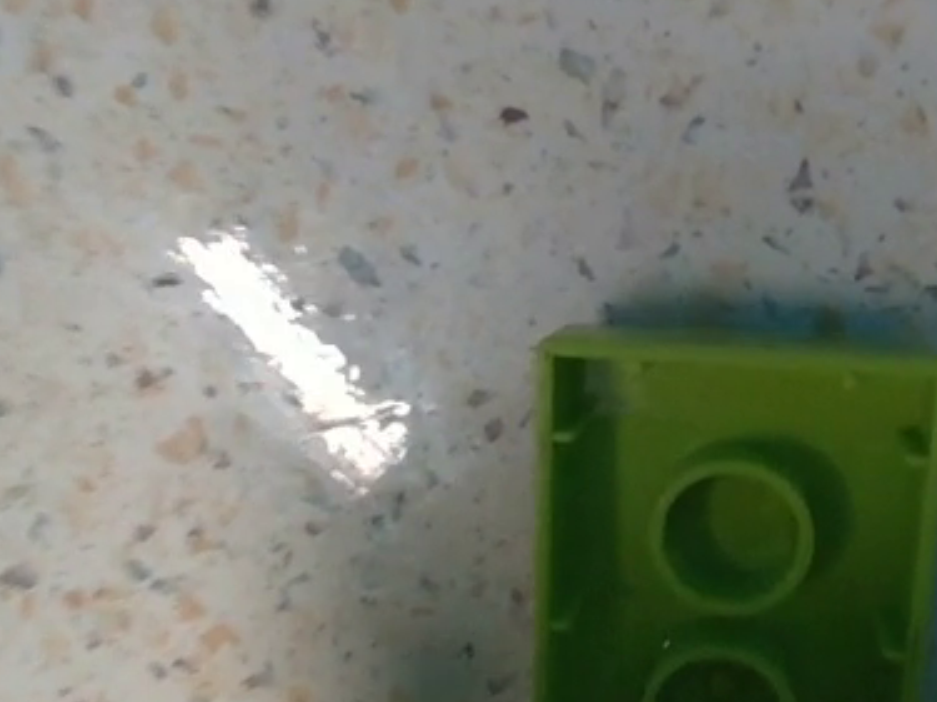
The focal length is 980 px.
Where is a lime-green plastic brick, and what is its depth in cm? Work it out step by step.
Position in the image: (740, 503)
Edges: (537, 670), (917, 677)
Apparent size = √((917 - 537)² + (677 - 670)²) = 380 px
True size ≈ 3.1 cm
Distance = focal length × true size / apparent size = 980 × 3.1 / 380 = 8.0 cm
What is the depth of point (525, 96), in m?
0.085
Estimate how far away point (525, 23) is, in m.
0.084
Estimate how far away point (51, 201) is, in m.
0.093
